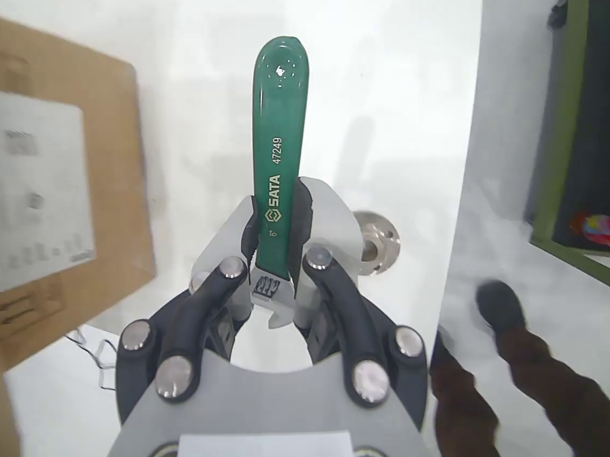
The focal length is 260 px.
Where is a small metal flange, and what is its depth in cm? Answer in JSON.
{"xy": [375, 243], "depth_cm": 20.4}
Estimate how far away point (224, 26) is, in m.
0.230
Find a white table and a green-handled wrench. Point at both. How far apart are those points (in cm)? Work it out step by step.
White table: at (375, 33), depth ~ 19.9 cm
Green-handled wrench: at (277, 110), depth ~ 10.5 cm
Offset in the image plane ~ 11.9 cm
Depth offset = 19.9 - 10.5 = 9.4 cm
Straight-line distance = sqrt(offset in the image plane**2 + depth offset**2) = sqrt(11.9**2 + 9.4**2) = 15.2 cm
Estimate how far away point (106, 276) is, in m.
0.237
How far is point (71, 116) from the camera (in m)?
0.210
